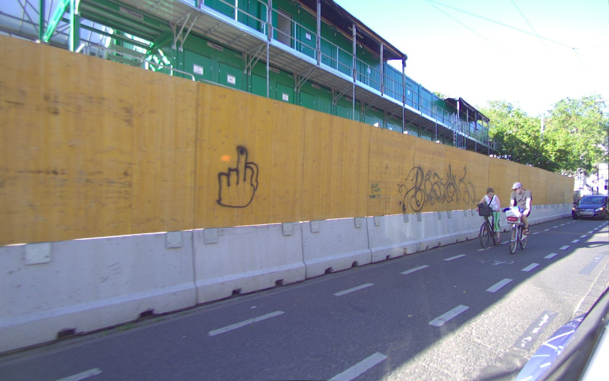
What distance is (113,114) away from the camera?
3.76 metres

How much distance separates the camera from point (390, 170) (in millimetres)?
7648

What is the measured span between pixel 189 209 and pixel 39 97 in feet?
6.65

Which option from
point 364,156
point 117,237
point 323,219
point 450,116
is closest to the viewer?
point 117,237

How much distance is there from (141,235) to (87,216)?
2.07 ft

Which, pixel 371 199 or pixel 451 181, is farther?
pixel 451 181

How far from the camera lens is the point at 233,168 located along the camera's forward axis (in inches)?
188

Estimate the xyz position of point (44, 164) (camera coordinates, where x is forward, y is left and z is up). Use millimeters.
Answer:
(3366, 2734, 229)

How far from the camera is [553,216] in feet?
62.2

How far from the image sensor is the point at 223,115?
4666 mm

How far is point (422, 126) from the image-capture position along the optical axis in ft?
70.3

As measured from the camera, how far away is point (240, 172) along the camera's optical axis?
4846 mm

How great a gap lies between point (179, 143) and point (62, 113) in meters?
1.29

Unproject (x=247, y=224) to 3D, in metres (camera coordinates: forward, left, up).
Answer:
(5.01, 0.85, -0.57)

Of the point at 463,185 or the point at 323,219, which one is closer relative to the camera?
the point at 323,219

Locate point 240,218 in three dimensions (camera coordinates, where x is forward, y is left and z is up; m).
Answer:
(4.95, 0.94, -0.48)

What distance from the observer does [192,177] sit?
4440 millimetres

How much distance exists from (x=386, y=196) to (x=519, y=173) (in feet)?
36.4

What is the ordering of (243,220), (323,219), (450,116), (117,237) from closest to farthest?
(117,237)
(243,220)
(323,219)
(450,116)

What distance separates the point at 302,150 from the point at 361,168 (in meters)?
1.77

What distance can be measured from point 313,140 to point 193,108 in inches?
90.0

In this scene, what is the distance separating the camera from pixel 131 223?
3.94 metres

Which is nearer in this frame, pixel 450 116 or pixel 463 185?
pixel 463 185
